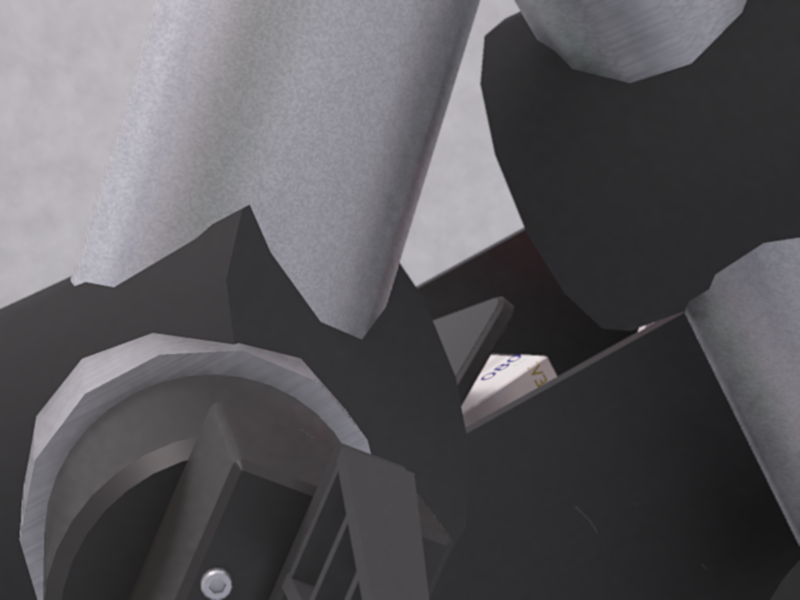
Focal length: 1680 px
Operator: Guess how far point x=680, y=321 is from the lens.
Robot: 0.592 m
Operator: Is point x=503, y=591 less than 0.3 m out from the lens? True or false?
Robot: false
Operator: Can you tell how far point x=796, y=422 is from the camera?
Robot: 0.478 m
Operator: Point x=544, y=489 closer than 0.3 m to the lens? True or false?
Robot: false
